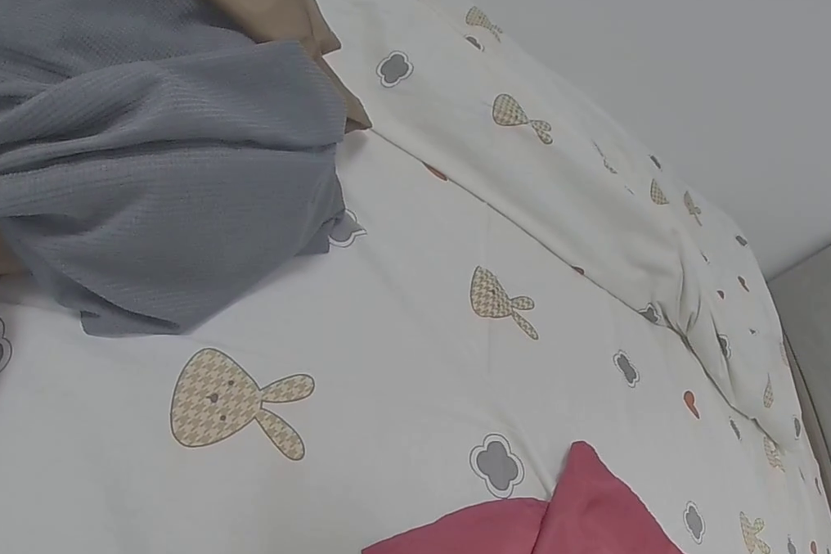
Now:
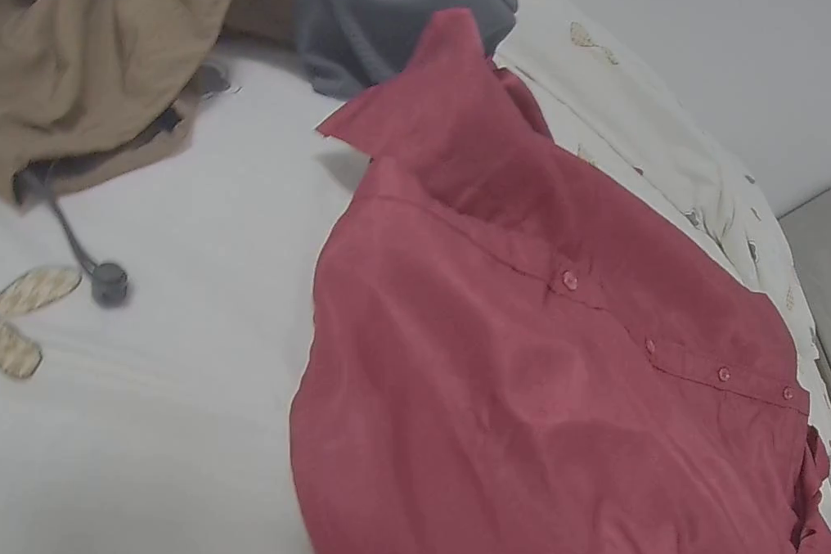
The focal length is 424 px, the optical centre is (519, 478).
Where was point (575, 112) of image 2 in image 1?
[495, 208]
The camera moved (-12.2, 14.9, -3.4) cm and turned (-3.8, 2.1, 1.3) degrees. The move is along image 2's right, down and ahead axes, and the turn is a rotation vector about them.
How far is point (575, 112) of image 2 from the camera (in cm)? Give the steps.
Same point in image 1: (495, 208)
Lens distortion: too large to triangulate
Depth by eye ≈ 44.8 cm
